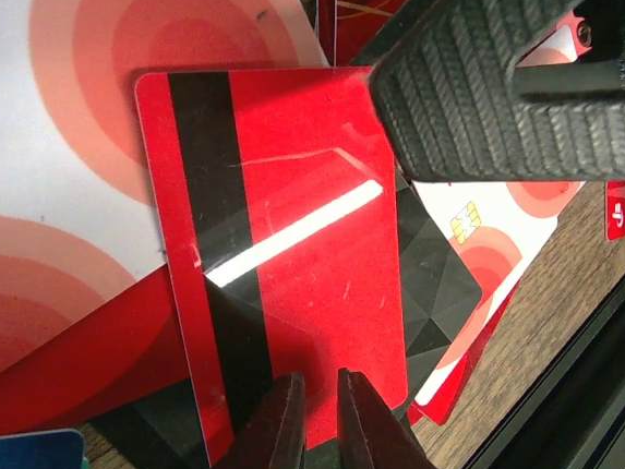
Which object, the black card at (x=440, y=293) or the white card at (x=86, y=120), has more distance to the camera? The black card
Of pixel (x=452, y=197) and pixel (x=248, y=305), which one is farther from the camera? Pixel (x=452, y=197)
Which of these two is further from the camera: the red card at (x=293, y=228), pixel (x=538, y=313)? Pixel (x=538, y=313)
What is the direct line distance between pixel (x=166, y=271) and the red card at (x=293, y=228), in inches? Approximately 1.1 in
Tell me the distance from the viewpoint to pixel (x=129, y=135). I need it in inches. Approximately 3.0 in
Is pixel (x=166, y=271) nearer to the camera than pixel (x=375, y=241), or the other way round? Pixel (x=166, y=271)
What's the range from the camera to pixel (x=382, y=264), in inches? Approximately 4.2 in
